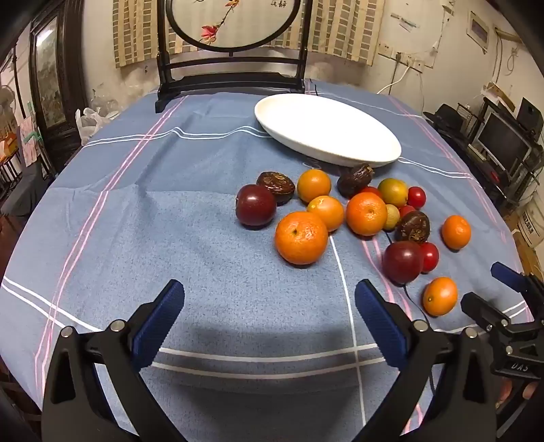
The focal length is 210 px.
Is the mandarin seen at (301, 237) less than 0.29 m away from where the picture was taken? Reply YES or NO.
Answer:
YES.
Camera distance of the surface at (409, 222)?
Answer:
Somewhere near 0.179 m.
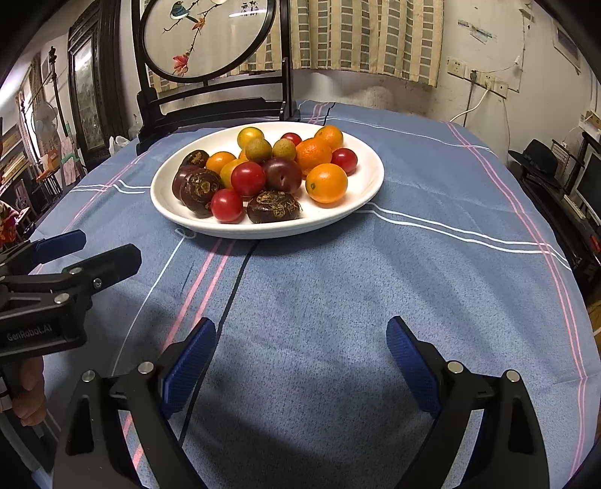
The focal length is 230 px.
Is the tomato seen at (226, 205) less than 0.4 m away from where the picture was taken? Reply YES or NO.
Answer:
YES.
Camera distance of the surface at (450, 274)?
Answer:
Somewhere near 0.160 m.
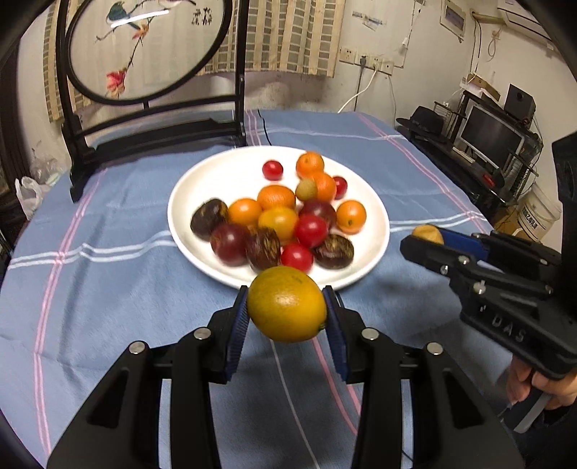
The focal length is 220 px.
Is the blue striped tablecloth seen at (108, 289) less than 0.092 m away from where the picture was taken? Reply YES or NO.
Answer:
NO.
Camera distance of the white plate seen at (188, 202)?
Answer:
Somewhere near 0.243 m.
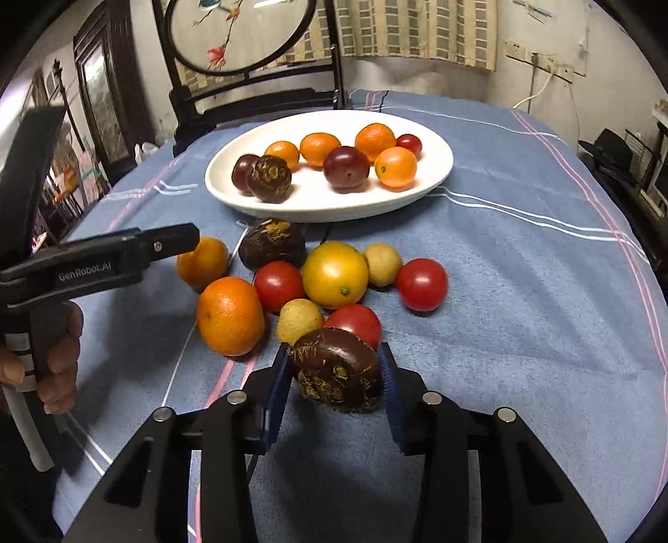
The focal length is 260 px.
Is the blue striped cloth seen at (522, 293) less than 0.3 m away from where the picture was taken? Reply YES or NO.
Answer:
YES.
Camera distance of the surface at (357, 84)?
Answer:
Somewhere near 0.836 m.
